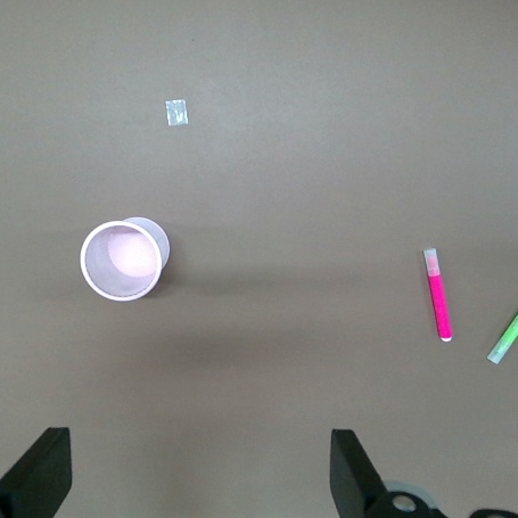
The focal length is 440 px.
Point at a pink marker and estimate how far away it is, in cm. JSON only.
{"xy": [429, 255], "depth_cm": 58.3}
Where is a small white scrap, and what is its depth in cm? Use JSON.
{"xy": [177, 114], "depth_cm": 54.8}
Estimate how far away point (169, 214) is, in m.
0.574
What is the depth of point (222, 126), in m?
0.551
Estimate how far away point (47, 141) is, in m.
0.554
